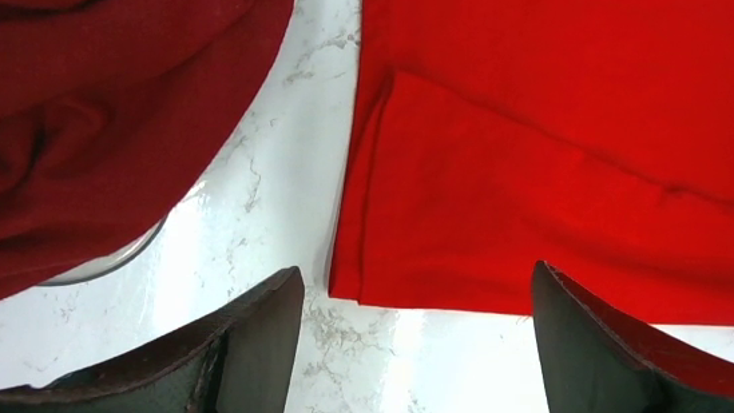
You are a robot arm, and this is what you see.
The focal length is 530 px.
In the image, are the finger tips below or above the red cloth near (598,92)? below
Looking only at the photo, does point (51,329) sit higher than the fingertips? no
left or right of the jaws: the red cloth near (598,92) right
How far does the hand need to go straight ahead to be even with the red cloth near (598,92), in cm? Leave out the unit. 18.4
